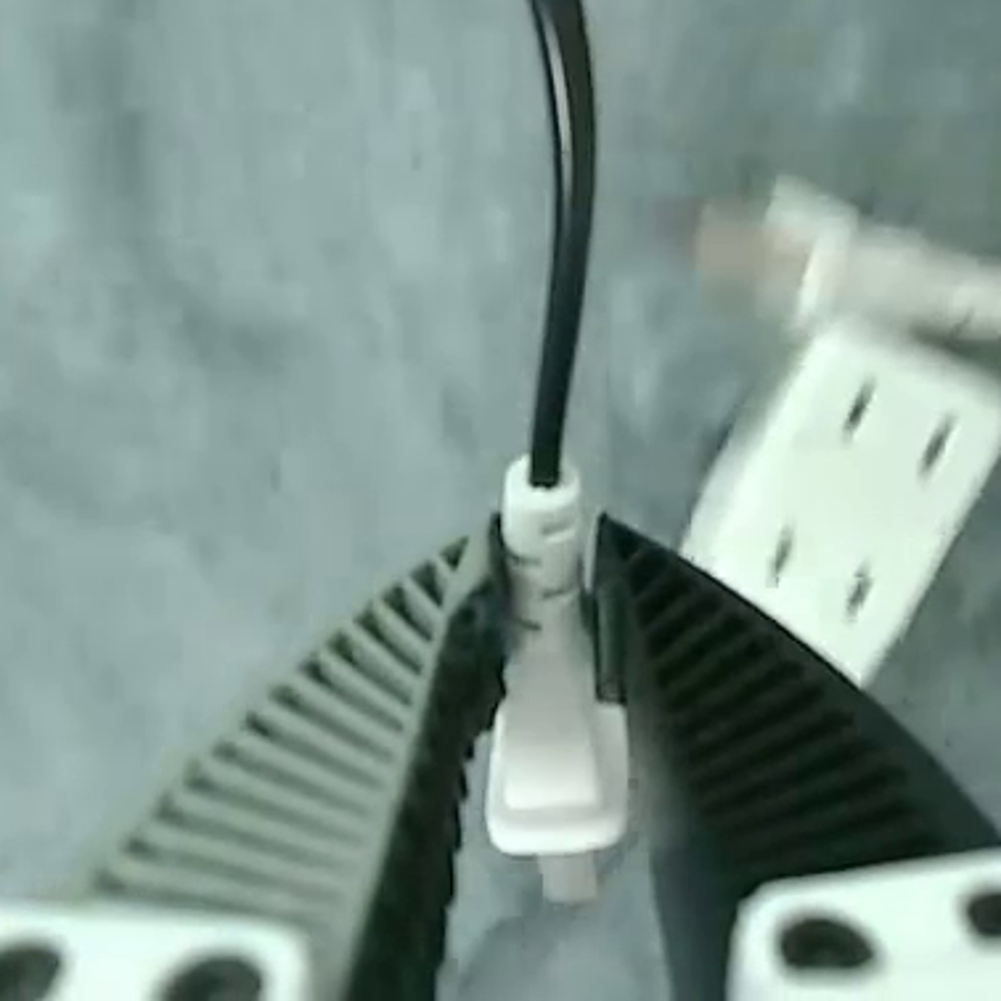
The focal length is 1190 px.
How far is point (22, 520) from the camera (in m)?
0.170
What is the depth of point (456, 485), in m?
0.174
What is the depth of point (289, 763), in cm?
9.2
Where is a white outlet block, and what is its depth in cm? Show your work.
Location: (840, 496)
Opposite edges: (738, 423), (950, 544)
Size in pixels = √((950 − 738)² + (544 − 423)²) = 244 px
Physical size ≈ 3.3 cm
Distance from the camera = focal length × physical size ÷ size in pixels = 1190 × 3.3 ÷ 244 = 16.1 cm
